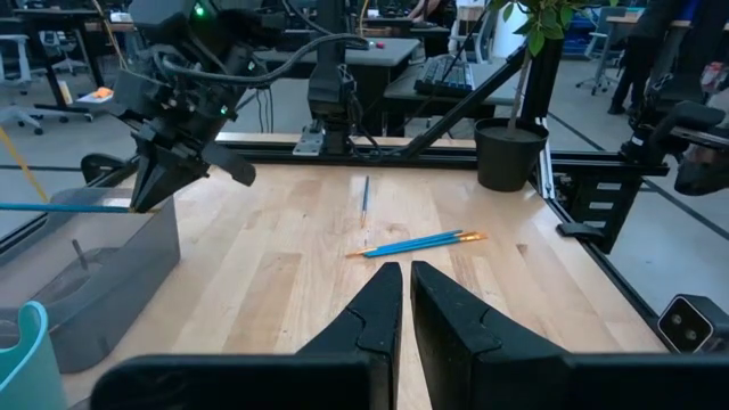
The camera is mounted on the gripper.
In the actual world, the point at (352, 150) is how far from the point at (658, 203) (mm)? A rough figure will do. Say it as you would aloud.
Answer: two thousand six hundred sixty-eight millimetres
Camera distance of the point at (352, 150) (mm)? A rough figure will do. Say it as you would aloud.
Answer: seven hundred twenty-five millimetres
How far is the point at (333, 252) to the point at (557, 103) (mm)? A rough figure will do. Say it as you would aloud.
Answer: four thousand six hundred eighteen millimetres
